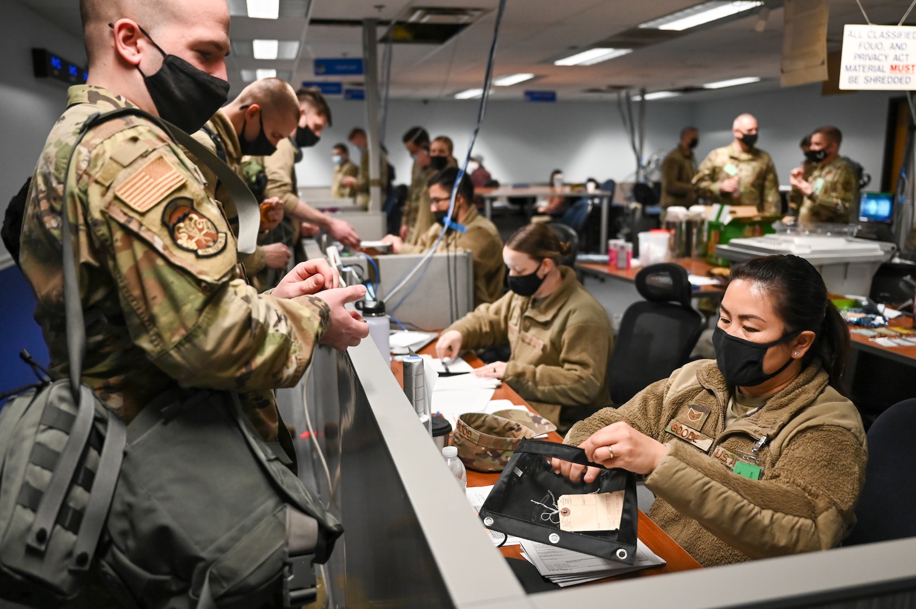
Question: Which of the paper tag on pouch and the camouflage patrol cap on desk near [487, 440] is at the greater distance from the camera? Reply in plain English.
Answer: I think the camouflage patrol cap on desk.

